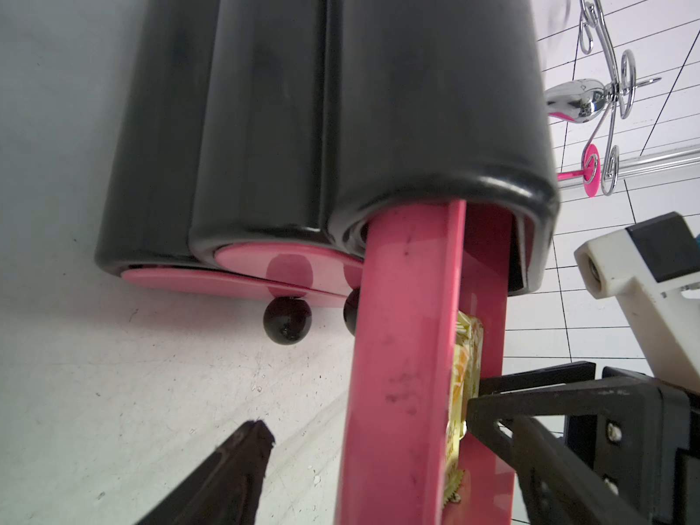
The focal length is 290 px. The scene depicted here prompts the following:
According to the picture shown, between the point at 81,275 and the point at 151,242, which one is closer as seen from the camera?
the point at 151,242

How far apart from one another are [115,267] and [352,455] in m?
0.114

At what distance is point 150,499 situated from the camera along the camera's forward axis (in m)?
0.153

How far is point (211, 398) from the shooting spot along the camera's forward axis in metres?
0.184

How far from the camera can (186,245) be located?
11.3 cm

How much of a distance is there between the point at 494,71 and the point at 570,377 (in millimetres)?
178

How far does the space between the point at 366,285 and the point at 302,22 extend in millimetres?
81

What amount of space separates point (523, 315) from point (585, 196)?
32.1 centimetres

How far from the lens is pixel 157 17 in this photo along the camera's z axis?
0.134 m

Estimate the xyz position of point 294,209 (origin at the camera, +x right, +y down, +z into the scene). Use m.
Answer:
(-0.016, -0.014, 0.087)

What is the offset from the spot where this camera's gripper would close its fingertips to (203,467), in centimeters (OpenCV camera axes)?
(-4.5, -0.4, -2.0)

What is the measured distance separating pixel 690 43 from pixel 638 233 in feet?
1.876

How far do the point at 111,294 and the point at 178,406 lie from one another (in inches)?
2.57

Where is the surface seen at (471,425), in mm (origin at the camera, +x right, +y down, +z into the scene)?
(66, 83, 154)

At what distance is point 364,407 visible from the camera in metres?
0.071

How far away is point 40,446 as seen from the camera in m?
0.125

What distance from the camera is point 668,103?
0.496m

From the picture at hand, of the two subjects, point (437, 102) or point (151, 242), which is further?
point (151, 242)

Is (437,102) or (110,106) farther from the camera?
(110,106)

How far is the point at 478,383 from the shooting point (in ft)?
0.578

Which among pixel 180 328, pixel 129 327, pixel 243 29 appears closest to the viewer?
pixel 243 29

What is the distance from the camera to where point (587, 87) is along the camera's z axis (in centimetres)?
34.7

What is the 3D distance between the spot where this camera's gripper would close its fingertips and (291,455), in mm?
177

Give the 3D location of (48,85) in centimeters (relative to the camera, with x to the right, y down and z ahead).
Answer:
(-12.5, -6.9, 13.5)

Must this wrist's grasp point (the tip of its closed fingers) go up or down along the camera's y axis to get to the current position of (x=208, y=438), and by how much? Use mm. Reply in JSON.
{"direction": "down", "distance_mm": 46}

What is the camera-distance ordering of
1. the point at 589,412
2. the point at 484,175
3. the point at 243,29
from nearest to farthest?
the point at 484,175 → the point at 243,29 → the point at 589,412

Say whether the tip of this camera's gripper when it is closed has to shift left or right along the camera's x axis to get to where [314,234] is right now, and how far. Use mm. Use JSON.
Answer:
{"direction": "left", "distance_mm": 19}
